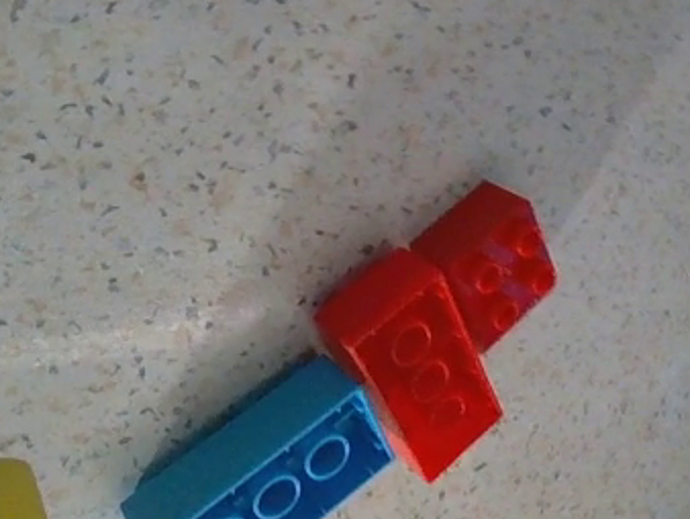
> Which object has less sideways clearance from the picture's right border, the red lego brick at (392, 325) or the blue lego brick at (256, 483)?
the red lego brick
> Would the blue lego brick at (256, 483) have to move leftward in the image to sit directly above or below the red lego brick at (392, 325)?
no
